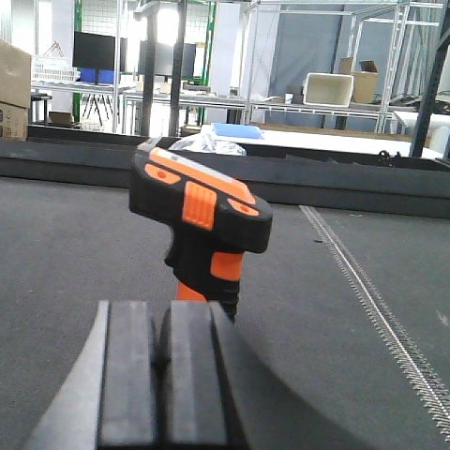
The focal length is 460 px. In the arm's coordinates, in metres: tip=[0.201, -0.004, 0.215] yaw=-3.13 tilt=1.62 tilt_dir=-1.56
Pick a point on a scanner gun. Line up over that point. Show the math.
Scanner gun: at (201, 211)
Going straight down, the gripper lands at: (160, 327)
Offset right in the picture ≈ 0.031 m
Offset up in the picture ≈ 0.178 m
Picture right, in the arm's axes = (cos(yaw), sin(yaw)) = (cos(-3.13), sin(-3.13)) = (-1.000, -0.012)
Picture up, in the arm's axes = (-sin(yaw), cos(yaw)) = (0.012, -1.000)
Move = offset right × picture right + offset up × picture up = 0.031 × (-1.000, -0.012) + 0.178 × (0.012, -1.000) = (-0.029, -0.178) m
Goal = tip + move = (0.201, -0.004) + (-0.029, -0.178) = (0.172, -0.182) m
Distance to move = √((-0.029)² + (-0.178)²) = 0.180 m
Already lined up (within 0.02 m)? 0.180 ≥ 0.02, so no
